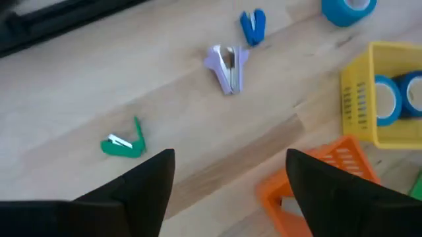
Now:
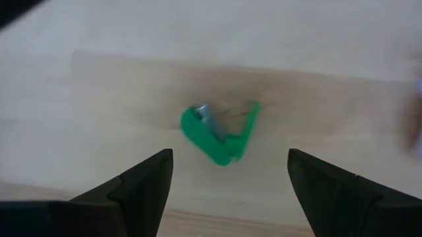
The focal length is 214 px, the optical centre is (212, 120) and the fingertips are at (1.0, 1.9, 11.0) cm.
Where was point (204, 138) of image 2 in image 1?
[121, 150]
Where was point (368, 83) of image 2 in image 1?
[184, 78]
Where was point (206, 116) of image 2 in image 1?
[114, 139]
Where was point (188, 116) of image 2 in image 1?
[104, 143]
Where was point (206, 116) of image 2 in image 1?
[113, 139]
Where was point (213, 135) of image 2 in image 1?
[125, 146]
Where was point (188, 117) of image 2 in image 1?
[105, 144]
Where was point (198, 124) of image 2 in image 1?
[112, 145]
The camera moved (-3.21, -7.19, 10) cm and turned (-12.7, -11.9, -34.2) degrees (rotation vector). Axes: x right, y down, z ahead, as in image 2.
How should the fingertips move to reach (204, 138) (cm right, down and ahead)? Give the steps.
Same point in image 1: (121, 150)
Lens distortion: small
With the camera's turn undone = (121, 150) rotated by (12.7, 11.9, 34.2) degrees = (179, 63)
Parallax in y = 63 − 138 = -75 px
Pixels from centre = 63 − 120 = -57 px
Depth = (focal length × move down − pixels from centre × move ahead) / parallax = (214 × (-7.19) − (-57) × 10) / (-75) = (-1538.66 − (-570)) / (-75) = -968.66 / (-75) = 12.9 cm
Right of the camera = (x − centre x) × depth / focal length = (204 − 212) × 12.9 / 214 = -0.5 cm
Down from the camera = (y − centre y) × depth / focal length = (138 − 120) × 12.9 / 214 = 1.1 cm
From the fingertips = (right, down, depth) − fingertips = (-0.5, 1.1, 12.9) − (1.0, 1.9, 11.0) = (-1.5, -0.8, 1.9) cm
Between the fingers? no
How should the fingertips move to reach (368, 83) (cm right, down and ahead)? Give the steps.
Same point in image 1: (184, 78)
Lens distortion: small
With the camera's turn undone = (184, 78) rotated by (12.7, 11.9, 34.2) degrees = (271, 32)
Parallax in x = 271 − 368 = -97 px
Pixels from centre = 271 − 212 = 59 px
Depth = (focal length × move right − pixels from centre × move ahead) / parallax = (214 × (-3.21) − 59 × 10) / (-97) = (-686.94 − 590) / (-97) = -1276.94 / (-97) = 13.2 cm
Right of the camera ≈ 9.8 cm
Down from the camera ≈ -2.3 cm
From the fingertips = (right, down, depth) − fingertips = (9.8, -2.3, 13.2) − (1.0, 1.9, 11.0) = (8.8, -4.2, 2.2) cm
Between the fingers? no
